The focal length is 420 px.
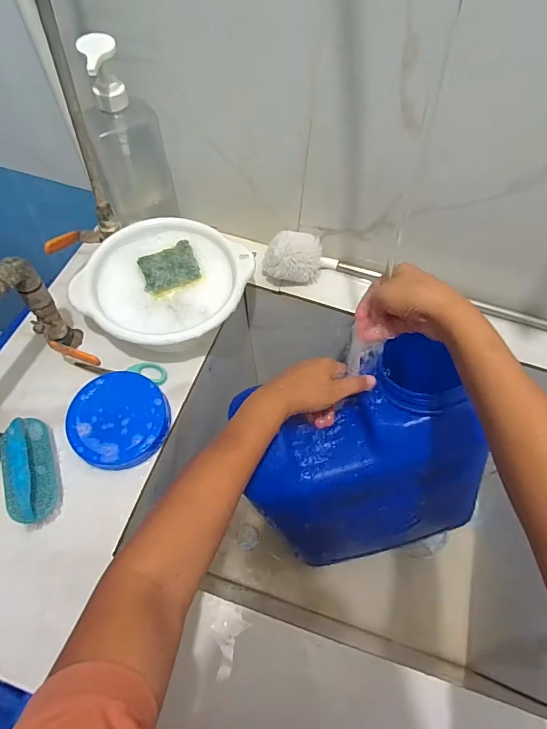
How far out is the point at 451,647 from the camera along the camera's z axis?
80.6cm

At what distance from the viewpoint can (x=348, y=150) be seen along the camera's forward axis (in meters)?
0.515

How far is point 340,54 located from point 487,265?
12.98 inches

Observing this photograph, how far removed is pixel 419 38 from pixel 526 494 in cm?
42.3

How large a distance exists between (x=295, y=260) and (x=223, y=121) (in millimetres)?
200

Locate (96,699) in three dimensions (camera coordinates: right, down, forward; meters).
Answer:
(-0.092, 0.174, 0.220)

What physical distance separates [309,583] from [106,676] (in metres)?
0.665

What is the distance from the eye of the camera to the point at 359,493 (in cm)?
54.8

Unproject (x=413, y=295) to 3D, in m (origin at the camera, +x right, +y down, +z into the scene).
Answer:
(0.129, -0.064, 0.390)

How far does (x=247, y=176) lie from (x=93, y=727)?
1.939 ft

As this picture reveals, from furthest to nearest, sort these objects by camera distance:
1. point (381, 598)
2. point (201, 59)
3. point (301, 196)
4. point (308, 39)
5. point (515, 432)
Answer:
point (381, 598)
point (301, 196)
point (201, 59)
point (308, 39)
point (515, 432)

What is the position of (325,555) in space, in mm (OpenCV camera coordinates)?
(85, 311, 689)

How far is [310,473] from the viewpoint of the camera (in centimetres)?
51.0

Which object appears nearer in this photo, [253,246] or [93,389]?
[93,389]

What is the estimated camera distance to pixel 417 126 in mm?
479

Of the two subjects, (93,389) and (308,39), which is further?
(93,389)

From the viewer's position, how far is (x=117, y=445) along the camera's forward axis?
1.636ft

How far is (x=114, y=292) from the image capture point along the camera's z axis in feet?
1.817

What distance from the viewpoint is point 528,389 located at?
31.7cm

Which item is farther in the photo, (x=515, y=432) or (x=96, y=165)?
(x=96, y=165)

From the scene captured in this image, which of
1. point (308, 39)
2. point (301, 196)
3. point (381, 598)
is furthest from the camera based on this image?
point (381, 598)

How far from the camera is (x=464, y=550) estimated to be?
0.861 m

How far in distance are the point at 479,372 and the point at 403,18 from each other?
33.8 cm
